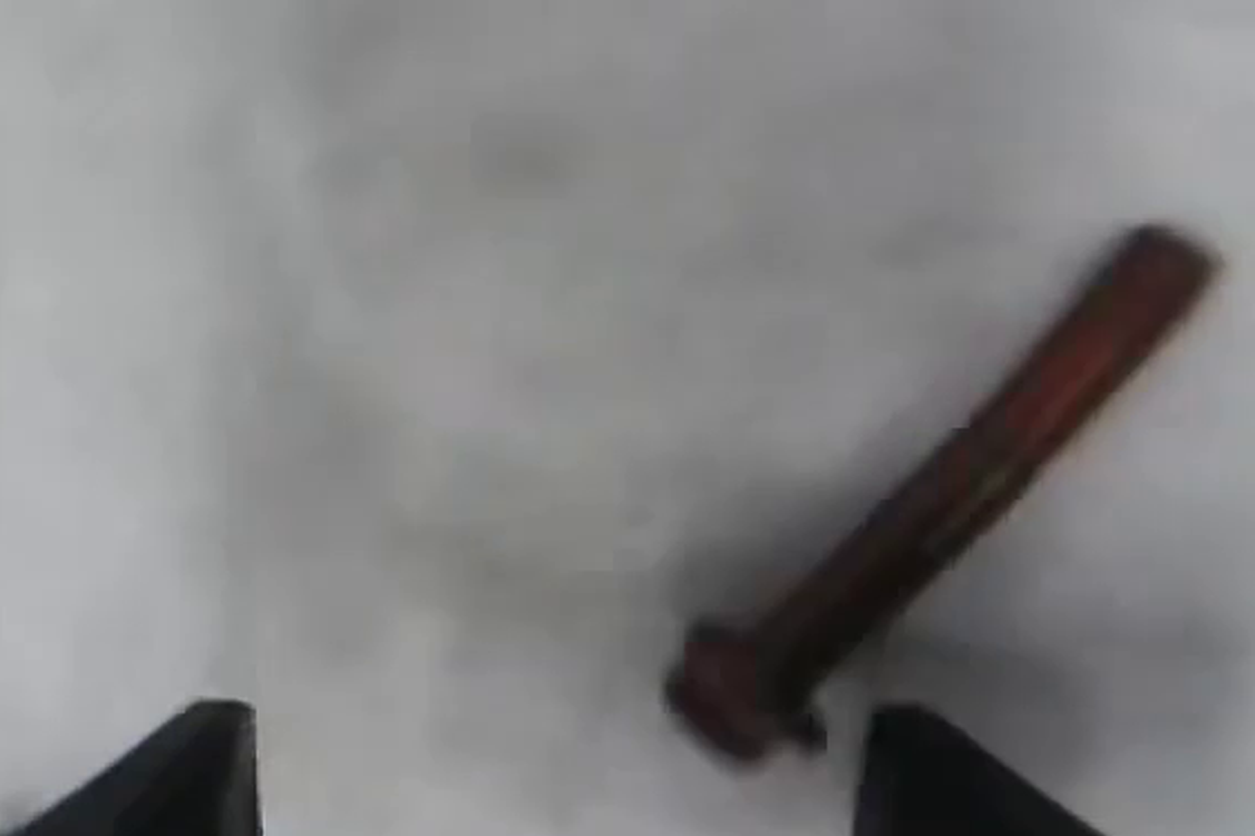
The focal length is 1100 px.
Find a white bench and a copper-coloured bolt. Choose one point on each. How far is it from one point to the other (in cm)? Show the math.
White bench: at (386, 268), depth ≈ 13.5 cm
Copper-coloured bolt: at (944, 491), depth ≈ 12.2 cm
Offset across the image ≈ 6.9 cm
Depth offset = 13.5 - 12.2 = 1.3 cm
Distance = √(offset across the image² + depth offset²) = √(6.9² + 1.3²) = 7.0 cm
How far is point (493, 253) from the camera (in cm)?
13.1
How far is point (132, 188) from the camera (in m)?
0.14
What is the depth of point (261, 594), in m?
0.15
